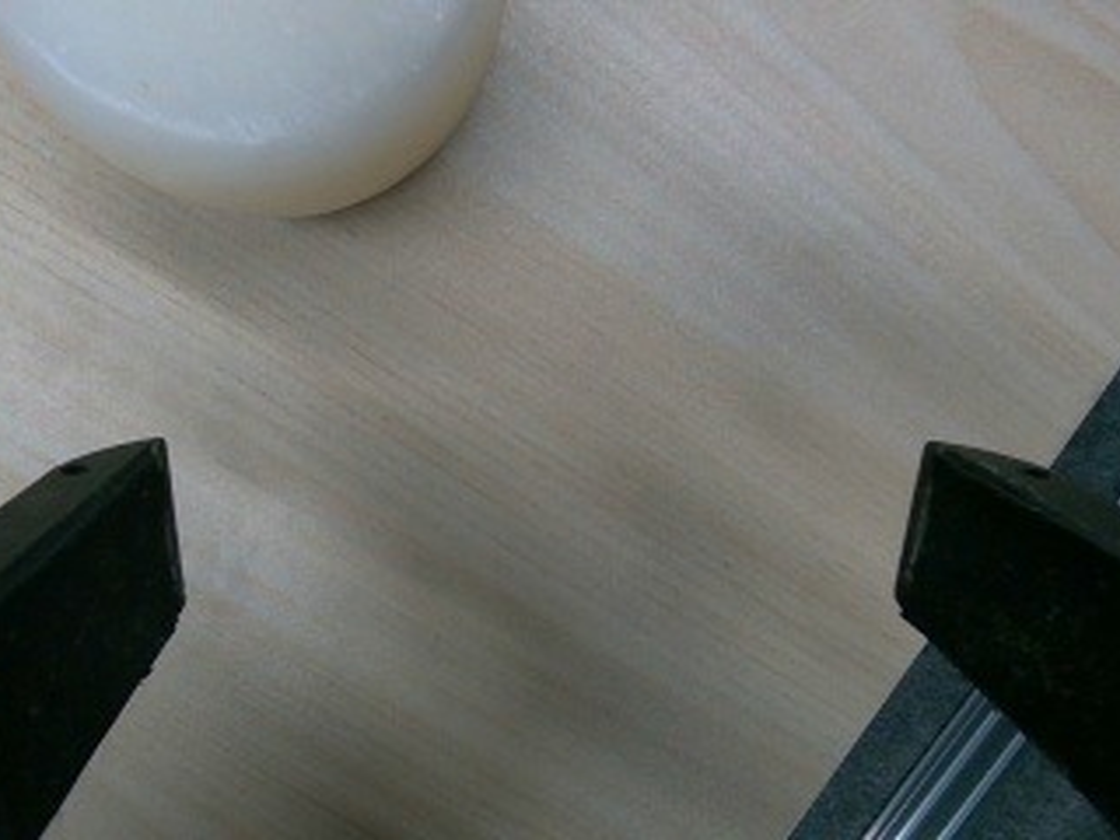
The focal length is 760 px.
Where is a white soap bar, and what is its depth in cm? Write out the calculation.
Location: (239, 85)
Opposite edges: (43, 108), (467, 108)
Size in pixels = 467 − 43 = 424 px
Real size ≈ 5.2 cm
Depth = focal length × real size ÷ size in pixels = 760 × 5.2 ÷ 424 = 9.3 cm
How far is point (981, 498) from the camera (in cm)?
7.7
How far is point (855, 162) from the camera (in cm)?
12.6
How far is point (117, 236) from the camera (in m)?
0.122
